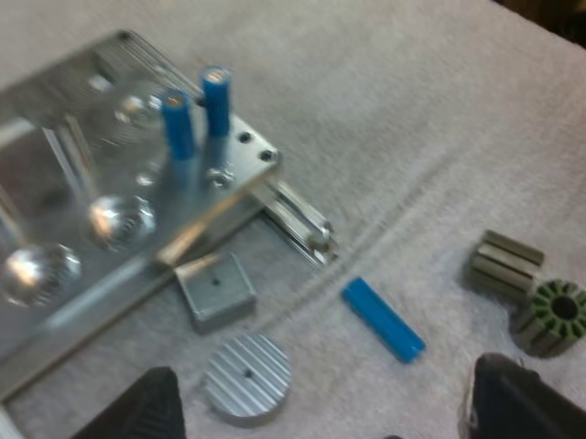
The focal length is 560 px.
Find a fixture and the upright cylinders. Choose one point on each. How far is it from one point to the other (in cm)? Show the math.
Fixture: at (92, 210), depth ≈ 34.7 cm
Upright cylinders: at (179, 123), depth ≈ 34.5 cm
Gap in the image plane ≈ 7.6 cm
Depth gap = 34.7 - 34.5 = 0.2 cm
Total distance = sqrt(gap in the image plane^2 + depth gap^2) = sqrt(7.6^2 + 0.2^2) = 7.6 cm
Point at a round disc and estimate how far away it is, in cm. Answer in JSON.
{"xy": [248, 376], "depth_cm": 32.4}
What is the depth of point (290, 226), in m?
0.389
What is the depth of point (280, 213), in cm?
39.4
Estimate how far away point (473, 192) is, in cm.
44.0
